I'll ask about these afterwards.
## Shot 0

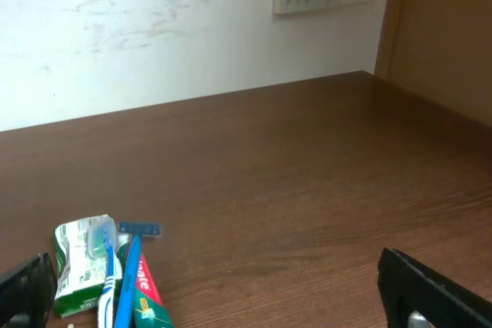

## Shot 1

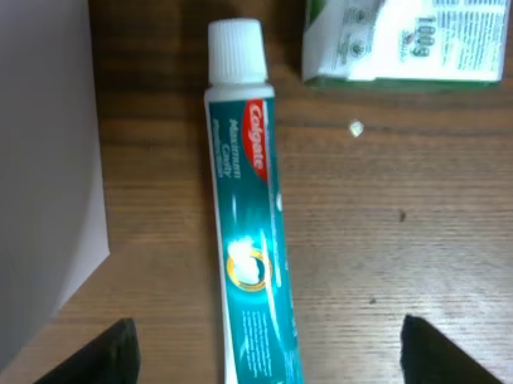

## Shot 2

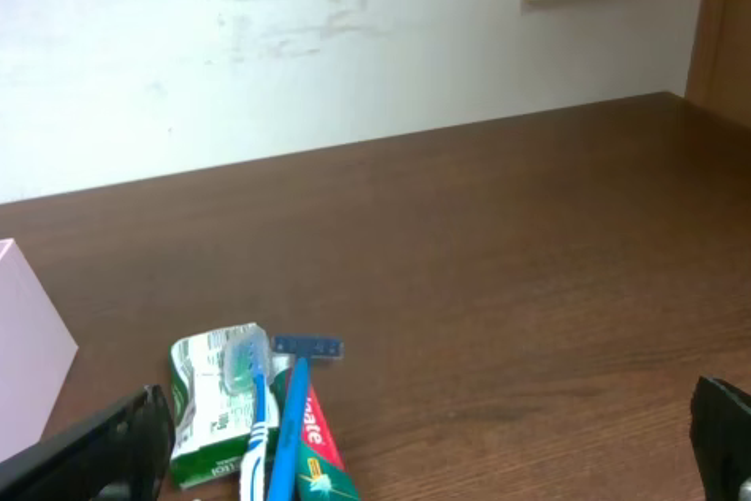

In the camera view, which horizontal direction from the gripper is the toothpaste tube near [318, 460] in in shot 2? Left.
